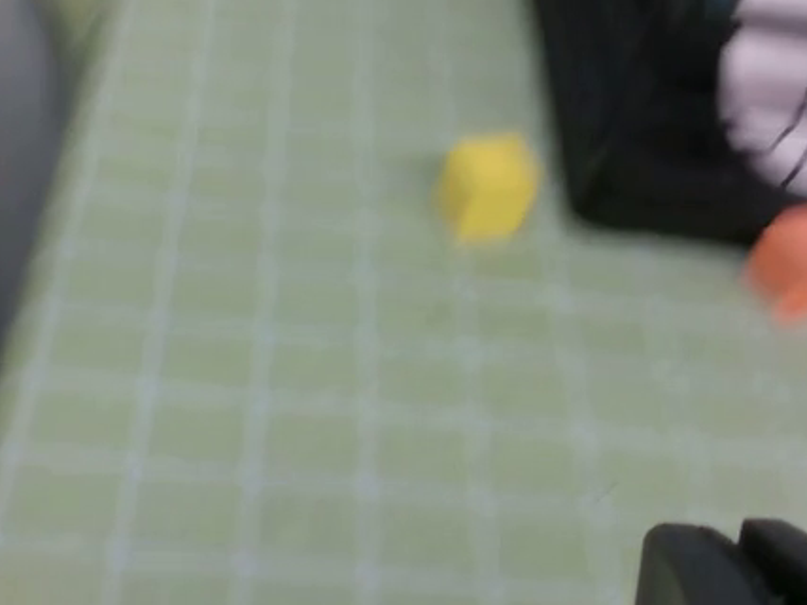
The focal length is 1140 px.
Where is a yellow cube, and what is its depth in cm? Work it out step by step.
Position in the image: (490, 174)
Endpoints: (437, 192), (538, 182)
Span in the image = √((538 − 437)² + (192 − 182)²) = 101 px
Physical span ≈ 5.5 cm
Distance = focal length × physical span / span in the image = 1140 × 5.5 / 101 = 62.1 cm
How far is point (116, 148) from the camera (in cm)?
63.1
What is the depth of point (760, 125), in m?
0.620
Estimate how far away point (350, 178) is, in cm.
63.3
